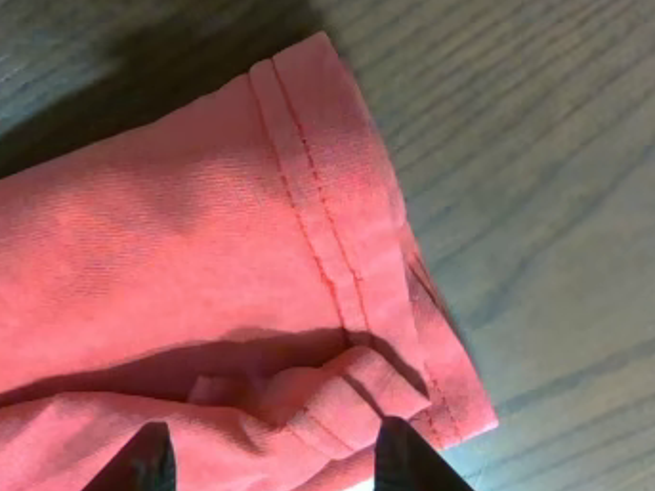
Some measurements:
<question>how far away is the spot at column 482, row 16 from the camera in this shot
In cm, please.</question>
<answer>15.1 cm</answer>
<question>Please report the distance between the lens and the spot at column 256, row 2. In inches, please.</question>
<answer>5.4 in</answer>
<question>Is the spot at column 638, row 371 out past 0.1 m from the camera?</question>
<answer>yes</answer>
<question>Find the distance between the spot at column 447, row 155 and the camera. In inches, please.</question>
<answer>6.5 in</answer>
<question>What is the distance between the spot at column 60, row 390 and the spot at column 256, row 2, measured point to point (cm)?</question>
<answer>11.0 cm</answer>
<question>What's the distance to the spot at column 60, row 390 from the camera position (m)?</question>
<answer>0.159 m</answer>
